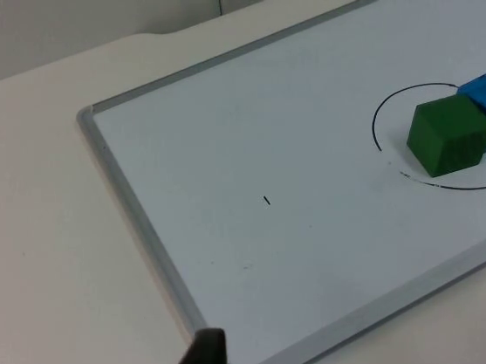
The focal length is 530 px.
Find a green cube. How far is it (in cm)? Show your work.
Position in the image: (451, 131)
Opposite edges: (440, 100), (460, 169)
Apparent size = √((460 − 440)² + (169 − 100)²) = 72 px
Actual size ≈ 6.7 cm
Distance from the camera = focal length × actual size / apparent size = 530 × 6.7 / 72 = 49.3 cm
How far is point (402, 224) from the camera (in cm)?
47.7
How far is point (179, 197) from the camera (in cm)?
52.7
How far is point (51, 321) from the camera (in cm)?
45.3
